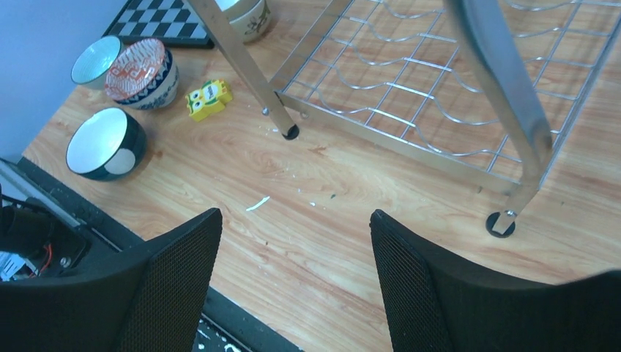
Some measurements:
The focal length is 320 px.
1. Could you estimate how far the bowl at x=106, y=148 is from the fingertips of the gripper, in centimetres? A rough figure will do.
43 cm
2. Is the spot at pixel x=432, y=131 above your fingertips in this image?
Yes
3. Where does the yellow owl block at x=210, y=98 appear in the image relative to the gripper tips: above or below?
Above
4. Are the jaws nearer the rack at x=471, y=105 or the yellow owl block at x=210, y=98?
The rack
